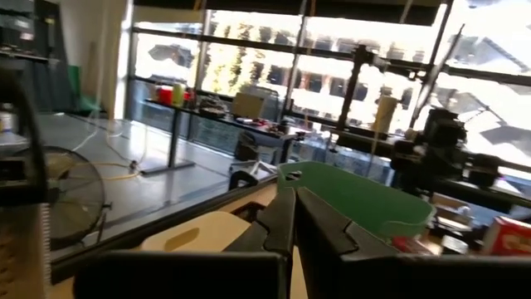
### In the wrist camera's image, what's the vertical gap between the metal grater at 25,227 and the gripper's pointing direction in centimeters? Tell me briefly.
Around 4.5cm down, I think.

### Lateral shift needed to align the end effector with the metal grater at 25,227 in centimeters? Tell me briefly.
16.1cm to the left or so.

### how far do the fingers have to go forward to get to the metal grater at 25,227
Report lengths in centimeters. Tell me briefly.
About 4.2cm along the axis.

